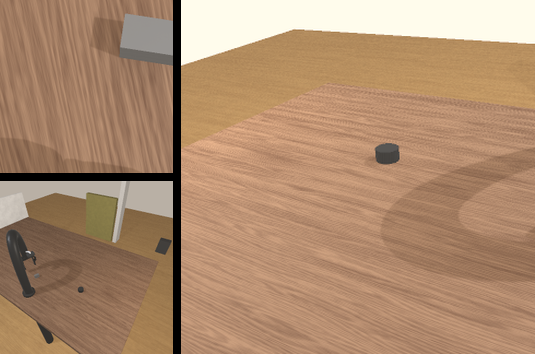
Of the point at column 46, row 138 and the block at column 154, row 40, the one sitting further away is the point at column 46, row 138.
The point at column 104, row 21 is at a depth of 19 centimetres.
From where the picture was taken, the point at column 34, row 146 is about 19 centimetres away.
